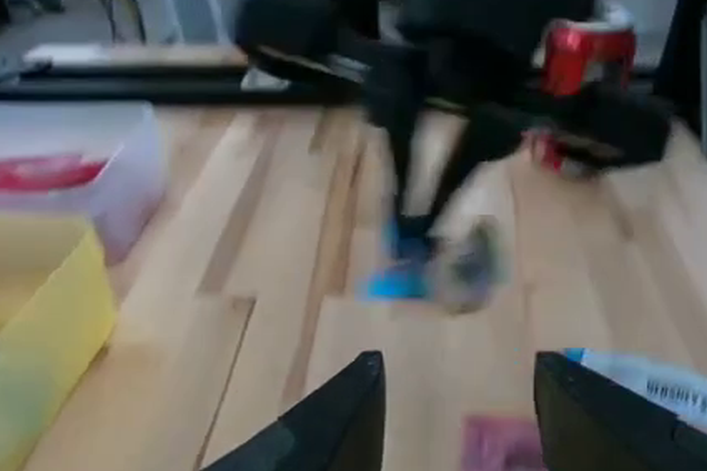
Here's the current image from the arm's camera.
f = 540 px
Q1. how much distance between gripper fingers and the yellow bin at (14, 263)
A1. Approx. 13.4 inches.

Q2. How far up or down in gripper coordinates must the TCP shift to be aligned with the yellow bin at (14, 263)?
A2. 1.9 inches down.

